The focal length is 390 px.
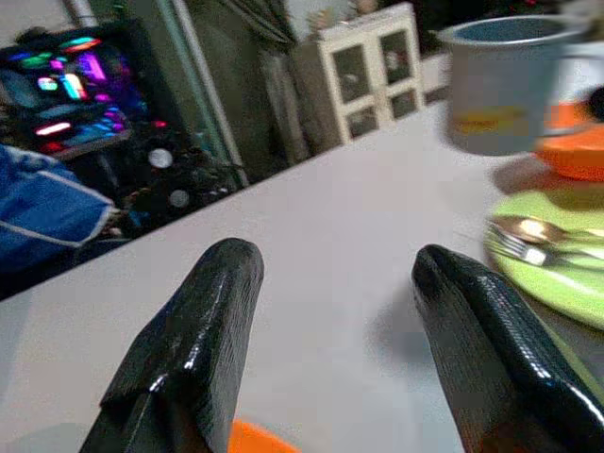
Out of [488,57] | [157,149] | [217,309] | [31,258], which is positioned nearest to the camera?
[217,309]

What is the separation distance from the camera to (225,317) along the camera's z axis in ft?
0.226

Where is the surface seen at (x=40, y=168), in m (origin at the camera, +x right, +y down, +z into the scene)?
(-0.521, -0.113, 0.740)

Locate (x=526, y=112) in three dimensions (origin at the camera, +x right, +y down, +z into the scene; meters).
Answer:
(0.153, -0.080, 0.268)

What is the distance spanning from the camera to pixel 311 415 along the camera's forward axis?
25.9 centimetres

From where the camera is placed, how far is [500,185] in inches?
18.38

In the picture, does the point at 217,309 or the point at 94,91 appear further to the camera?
the point at 94,91

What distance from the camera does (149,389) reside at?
0.186ft

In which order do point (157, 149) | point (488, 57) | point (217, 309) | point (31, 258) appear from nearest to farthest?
point (217, 309)
point (488, 57)
point (31, 258)
point (157, 149)

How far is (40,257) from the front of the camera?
68.0 cm

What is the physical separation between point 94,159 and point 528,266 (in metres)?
0.937

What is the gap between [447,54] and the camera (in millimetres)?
285

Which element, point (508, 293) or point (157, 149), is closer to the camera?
point (508, 293)

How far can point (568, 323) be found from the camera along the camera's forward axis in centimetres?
27.0

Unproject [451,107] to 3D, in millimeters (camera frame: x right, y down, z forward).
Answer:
(112, -93, 298)

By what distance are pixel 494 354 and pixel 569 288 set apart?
11.18 inches

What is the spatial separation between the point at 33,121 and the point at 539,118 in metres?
1.160

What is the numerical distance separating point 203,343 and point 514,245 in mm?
343

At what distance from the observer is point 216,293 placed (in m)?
0.072

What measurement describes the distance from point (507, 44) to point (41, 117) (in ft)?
3.732

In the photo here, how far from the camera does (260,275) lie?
0.108 m

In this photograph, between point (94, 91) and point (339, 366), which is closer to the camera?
point (339, 366)

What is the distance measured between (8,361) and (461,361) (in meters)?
0.512
